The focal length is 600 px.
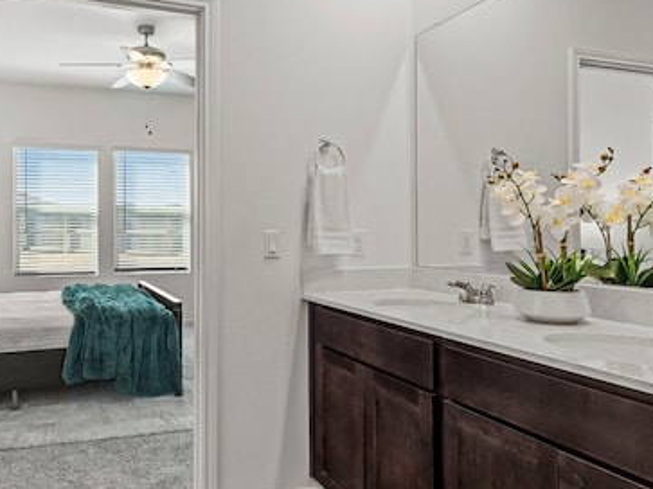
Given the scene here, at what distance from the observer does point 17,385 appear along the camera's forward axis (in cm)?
383

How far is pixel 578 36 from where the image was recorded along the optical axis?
7.47 feet

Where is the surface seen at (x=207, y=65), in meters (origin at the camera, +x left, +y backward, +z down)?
(0.51, -2.47, -0.76)

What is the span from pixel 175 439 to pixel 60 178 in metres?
4.16

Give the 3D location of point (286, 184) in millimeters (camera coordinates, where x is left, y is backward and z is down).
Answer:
(185, -2678, -271)

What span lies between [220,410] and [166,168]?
16.5 ft

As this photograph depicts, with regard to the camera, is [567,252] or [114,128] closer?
[567,252]

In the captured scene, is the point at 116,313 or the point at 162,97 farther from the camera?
the point at 162,97

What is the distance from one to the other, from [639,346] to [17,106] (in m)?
6.28

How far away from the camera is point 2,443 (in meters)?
3.12

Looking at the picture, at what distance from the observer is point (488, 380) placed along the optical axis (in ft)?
5.85

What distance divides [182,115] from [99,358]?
12.7 feet

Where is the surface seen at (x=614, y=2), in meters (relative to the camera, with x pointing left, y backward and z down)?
(-0.94, -2.15, -0.81)

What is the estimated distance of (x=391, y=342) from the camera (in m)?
2.19

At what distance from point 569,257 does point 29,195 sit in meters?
5.78

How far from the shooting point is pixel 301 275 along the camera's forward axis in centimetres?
273

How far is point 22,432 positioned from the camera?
3.30 metres

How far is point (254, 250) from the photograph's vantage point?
261cm

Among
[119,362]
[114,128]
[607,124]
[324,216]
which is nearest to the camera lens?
[607,124]

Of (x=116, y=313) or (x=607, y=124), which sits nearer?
(x=607, y=124)

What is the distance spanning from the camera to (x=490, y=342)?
1.75 meters

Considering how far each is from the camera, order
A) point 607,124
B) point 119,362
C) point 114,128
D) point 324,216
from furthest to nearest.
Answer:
point 114,128 > point 119,362 > point 324,216 > point 607,124

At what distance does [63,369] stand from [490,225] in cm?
293
